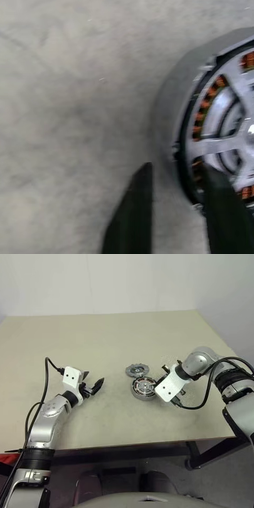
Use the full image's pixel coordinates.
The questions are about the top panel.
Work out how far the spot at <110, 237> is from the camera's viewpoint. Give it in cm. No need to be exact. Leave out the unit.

7

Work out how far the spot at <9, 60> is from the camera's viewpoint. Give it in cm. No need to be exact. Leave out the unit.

9

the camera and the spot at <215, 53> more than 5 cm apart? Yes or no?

Yes.

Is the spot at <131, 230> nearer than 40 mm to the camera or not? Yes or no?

No.

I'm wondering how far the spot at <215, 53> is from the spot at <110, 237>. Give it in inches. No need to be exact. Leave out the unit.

3

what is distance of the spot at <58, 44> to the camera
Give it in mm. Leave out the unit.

90

